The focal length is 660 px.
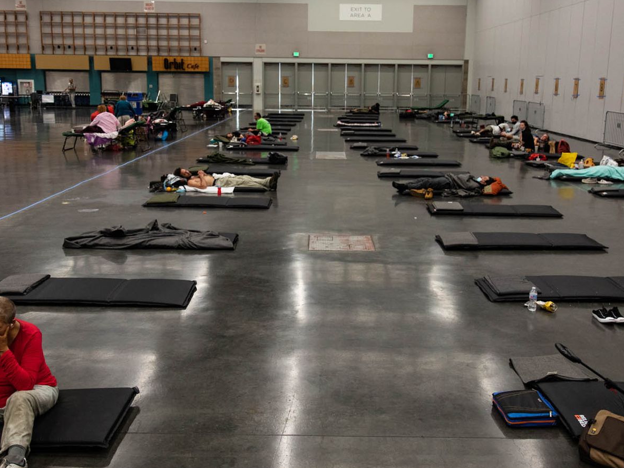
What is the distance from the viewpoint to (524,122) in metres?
18.8

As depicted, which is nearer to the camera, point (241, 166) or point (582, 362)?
point (582, 362)

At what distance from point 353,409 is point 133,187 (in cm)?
888

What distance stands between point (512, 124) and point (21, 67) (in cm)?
2756

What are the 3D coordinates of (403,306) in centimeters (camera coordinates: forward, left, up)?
(607, -85, -67)

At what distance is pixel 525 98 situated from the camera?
90.4ft

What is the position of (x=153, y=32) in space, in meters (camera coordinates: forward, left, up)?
(36.96, 8.69, 11.04)

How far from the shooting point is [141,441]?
3794mm

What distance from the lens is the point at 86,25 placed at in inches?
1450

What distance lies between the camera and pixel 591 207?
11.0m

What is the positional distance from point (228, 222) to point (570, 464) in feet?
21.7

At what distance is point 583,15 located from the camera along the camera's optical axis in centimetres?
2122

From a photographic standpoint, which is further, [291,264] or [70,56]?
[70,56]

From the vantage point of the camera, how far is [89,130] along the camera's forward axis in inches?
670

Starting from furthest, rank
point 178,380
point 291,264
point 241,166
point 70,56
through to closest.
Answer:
1. point 70,56
2. point 241,166
3. point 291,264
4. point 178,380

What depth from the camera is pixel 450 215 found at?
10.1 meters

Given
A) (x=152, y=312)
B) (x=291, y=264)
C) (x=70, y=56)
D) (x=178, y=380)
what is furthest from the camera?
(x=70, y=56)

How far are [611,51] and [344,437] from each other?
18.8 metres

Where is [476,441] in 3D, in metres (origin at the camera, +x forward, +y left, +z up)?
(3.79, -0.96, -1.21)

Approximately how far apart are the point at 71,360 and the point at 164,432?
134 cm

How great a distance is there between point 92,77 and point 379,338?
35776 mm

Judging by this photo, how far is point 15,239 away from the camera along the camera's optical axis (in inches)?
330

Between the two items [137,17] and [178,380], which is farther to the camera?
[137,17]
